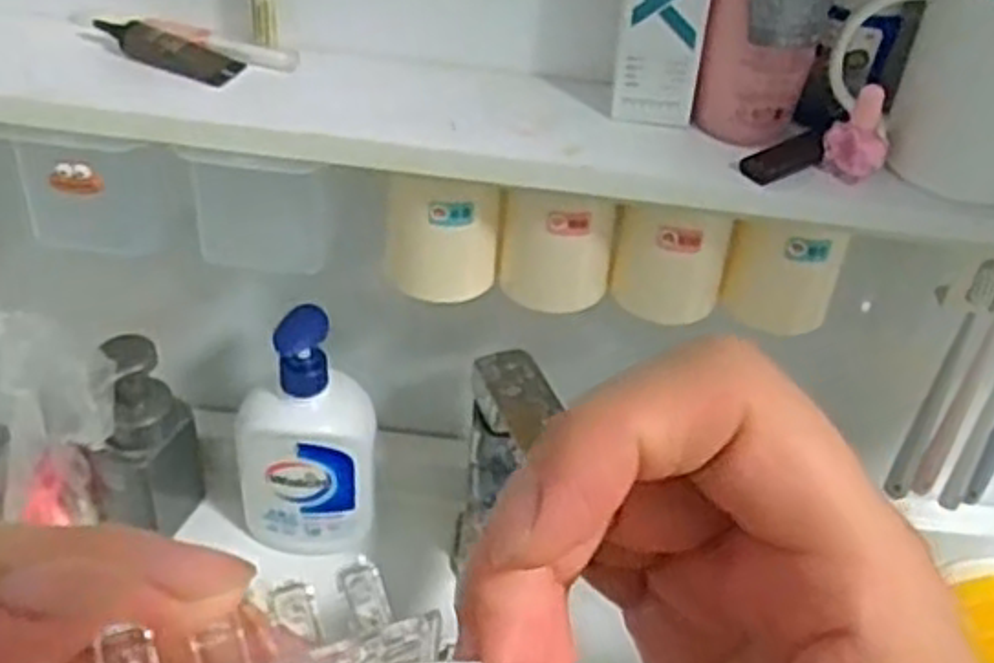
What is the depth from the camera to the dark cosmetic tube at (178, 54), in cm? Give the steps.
Opposite edges: (92, 23), (235, 77)
Real span across the line of sight ≈ 8.1 cm
Span in the image = √((235 − 92)² + (77 − 23)²) = 153 px
Focal length ≈ 1020 px
Distance from the camera = focal length × real span ÷ span in the image = 1020 × 8.1 ÷ 153 = 54.0 cm
